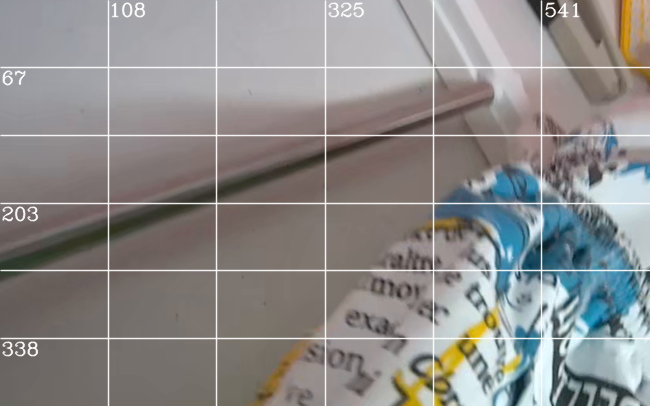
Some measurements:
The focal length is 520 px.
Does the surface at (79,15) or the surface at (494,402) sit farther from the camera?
the surface at (79,15)
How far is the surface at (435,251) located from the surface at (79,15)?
~9 inches
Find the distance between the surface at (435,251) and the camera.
~5 inches
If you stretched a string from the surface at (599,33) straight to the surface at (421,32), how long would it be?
~8 inches
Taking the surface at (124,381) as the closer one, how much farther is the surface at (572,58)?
~8 inches
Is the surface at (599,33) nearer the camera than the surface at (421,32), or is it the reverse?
the surface at (421,32)
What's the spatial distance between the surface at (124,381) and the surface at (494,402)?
~7 inches
